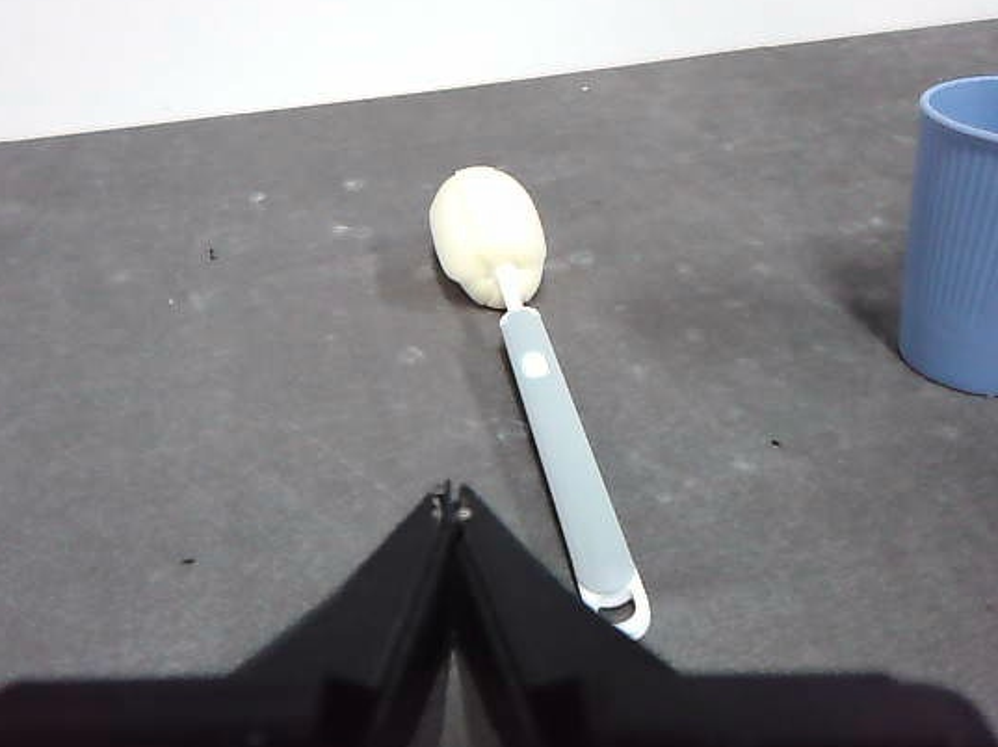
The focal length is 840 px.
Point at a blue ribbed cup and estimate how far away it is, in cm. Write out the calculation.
Position in the image: (967, 268)
Edges: (965, 78), (965, 389)
Apparent size = 389 - 78 = 311 px
Real size ≈ 12.1 cm
Distance from the camera = focal length × real size / apparent size = 840 × 12.1 / 311 = 32.7 cm
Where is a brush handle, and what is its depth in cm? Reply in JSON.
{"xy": [608, 580], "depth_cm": 25.5}
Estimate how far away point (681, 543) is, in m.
0.280
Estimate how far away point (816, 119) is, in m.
0.616
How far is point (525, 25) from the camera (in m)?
0.733
